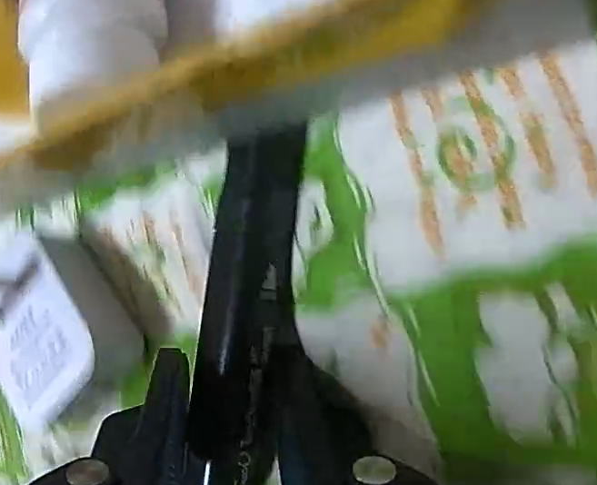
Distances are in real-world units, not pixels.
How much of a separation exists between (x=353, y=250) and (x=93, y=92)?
0.055m

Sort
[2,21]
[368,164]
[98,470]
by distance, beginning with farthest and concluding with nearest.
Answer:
[2,21], [368,164], [98,470]

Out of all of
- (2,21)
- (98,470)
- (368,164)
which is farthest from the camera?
(2,21)

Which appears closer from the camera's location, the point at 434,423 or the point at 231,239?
the point at 434,423

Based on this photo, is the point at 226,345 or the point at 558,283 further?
the point at 226,345

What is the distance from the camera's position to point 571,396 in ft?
0.241

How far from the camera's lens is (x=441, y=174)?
0.088 metres

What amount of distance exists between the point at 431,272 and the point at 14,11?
0.404 ft

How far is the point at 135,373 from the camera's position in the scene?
127 mm

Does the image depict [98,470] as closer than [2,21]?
Yes

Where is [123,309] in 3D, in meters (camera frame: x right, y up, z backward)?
(-0.042, -0.016, -0.130)

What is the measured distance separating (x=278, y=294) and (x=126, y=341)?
4.3 cm

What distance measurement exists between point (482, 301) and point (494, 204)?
0.049ft

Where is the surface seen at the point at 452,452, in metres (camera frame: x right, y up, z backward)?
(0.025, -0.034, -0.083)

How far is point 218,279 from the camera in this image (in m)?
0.106

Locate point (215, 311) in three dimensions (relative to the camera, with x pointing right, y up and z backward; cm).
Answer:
(-1.6, -1.3, -10.5)

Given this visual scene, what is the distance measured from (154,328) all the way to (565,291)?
89mm

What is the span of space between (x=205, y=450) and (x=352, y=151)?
6.3 centimetres

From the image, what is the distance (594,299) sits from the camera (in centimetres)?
7.3

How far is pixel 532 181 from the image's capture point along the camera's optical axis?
0.079 metres

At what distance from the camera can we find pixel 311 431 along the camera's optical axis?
0.284 feet

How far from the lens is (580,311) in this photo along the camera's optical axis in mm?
74

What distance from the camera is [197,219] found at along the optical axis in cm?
12.0
